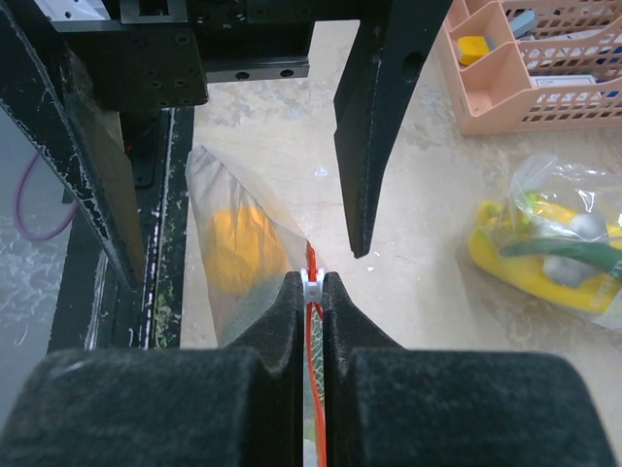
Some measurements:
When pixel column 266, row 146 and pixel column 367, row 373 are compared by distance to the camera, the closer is pixel column 367, row 373.
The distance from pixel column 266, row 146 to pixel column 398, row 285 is 0.27 m.
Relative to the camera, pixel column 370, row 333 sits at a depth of 0.09 m.
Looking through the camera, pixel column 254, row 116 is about 0.57 m away.
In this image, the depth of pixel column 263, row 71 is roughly 0.17 m.
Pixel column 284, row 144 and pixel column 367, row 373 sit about 0.54 m from each other.
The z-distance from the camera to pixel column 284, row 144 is 0.55 m.
